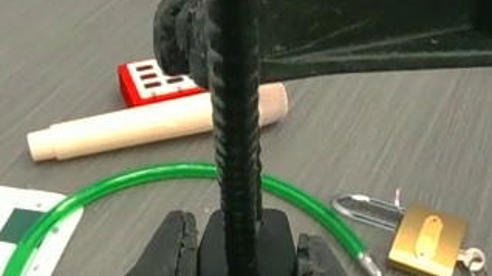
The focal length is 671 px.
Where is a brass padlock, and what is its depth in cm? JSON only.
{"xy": [429, 240], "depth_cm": 53.1}
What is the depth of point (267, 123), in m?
0.625
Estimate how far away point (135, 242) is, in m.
0.534
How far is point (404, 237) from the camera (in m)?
0.532
